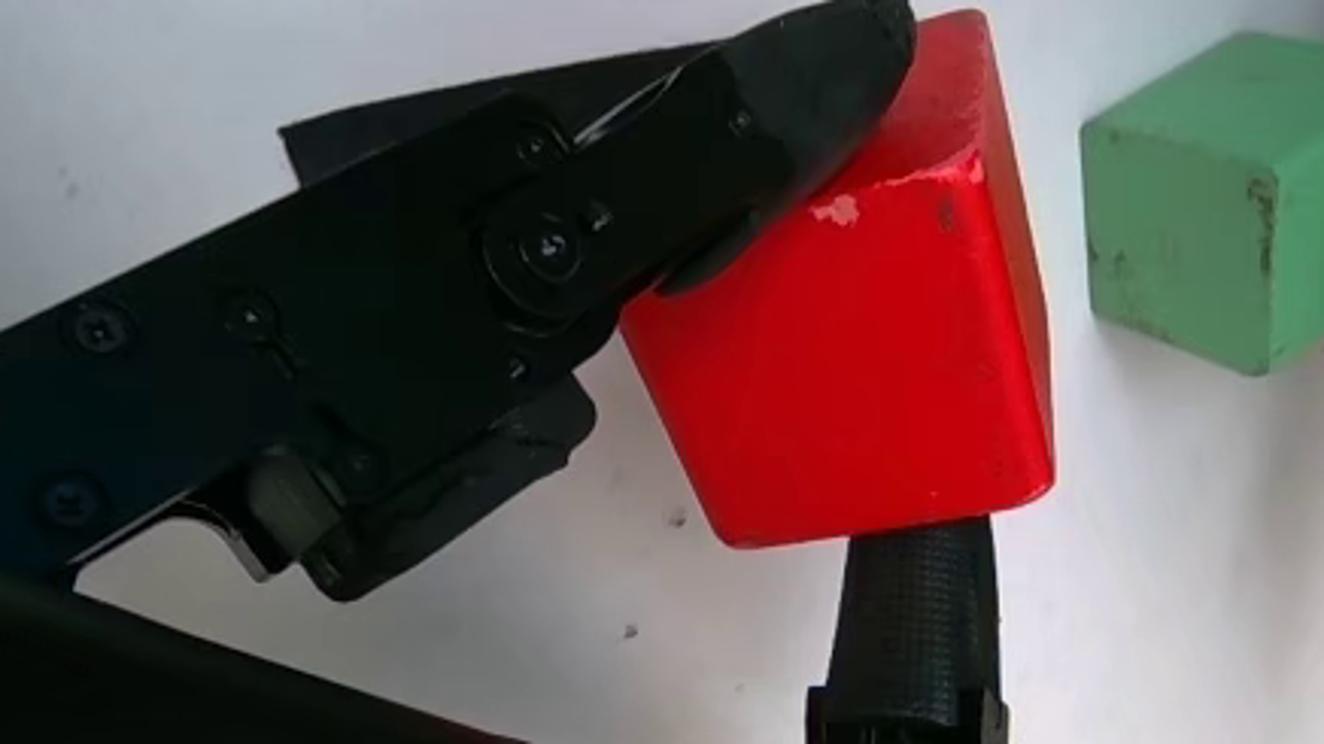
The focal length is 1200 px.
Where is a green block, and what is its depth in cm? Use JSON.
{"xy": [1255, 189], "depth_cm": 21.6}
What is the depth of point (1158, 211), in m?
0.238
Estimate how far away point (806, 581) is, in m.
0.264
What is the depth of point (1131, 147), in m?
0.236
